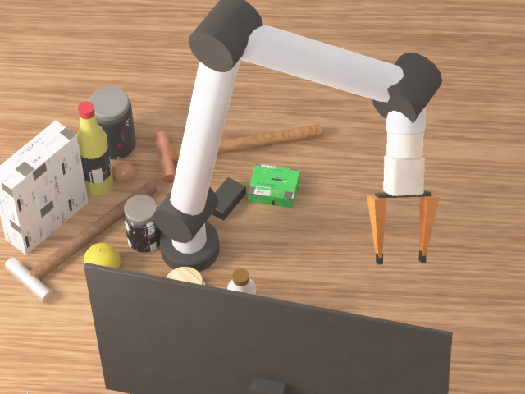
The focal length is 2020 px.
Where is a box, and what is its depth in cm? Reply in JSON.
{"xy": [274, 185], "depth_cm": 388.0}
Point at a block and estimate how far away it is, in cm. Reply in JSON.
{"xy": [228, 197], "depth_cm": 386.9}
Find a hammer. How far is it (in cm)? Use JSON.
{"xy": [230, 145], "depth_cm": 395.0}
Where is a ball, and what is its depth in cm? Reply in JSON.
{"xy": [124, 171], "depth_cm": 390.3}
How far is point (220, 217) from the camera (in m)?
3.867
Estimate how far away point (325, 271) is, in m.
3.788
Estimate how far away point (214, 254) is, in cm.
379.0
